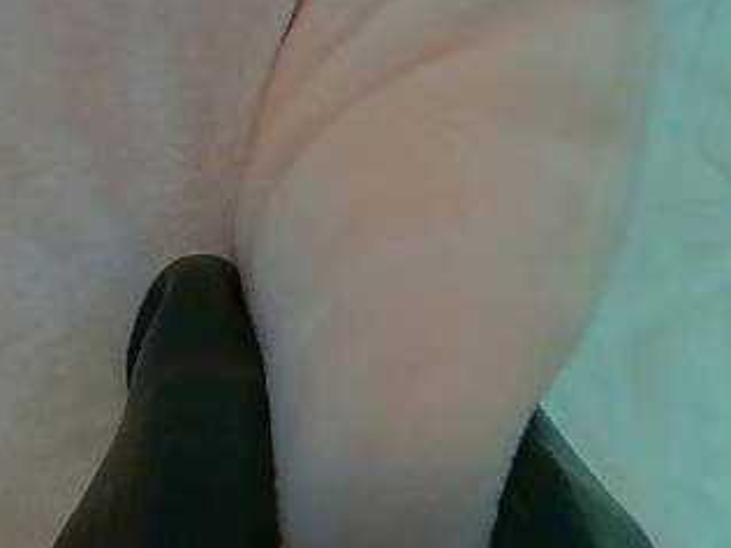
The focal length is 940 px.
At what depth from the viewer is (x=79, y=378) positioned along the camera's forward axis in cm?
9.3

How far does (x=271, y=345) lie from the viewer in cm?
7.1

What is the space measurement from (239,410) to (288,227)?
20mm

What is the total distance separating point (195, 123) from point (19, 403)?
0.034 m

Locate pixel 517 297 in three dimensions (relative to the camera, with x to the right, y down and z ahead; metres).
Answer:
(0.011, 0.002, 0.074)

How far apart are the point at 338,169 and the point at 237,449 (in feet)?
0.097

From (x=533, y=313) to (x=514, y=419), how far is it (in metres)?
0.010

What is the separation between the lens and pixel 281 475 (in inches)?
2.48

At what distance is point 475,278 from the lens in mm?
73

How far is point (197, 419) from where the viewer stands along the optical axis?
0.064 meters

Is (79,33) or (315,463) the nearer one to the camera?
(315,463)

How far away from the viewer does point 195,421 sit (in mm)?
64

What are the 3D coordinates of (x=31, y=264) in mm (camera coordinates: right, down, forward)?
(-34, -1, 93)

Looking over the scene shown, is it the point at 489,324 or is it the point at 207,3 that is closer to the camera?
the point at 489,324

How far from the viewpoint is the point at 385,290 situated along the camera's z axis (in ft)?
0.232

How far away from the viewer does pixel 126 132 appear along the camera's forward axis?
0.097 m

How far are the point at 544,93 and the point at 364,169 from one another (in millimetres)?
29

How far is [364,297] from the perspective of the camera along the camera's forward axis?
7.0 cm

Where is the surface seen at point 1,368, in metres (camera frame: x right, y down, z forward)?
(-0.036, 0.010, 0.090)

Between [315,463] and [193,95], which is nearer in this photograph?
[315,463]
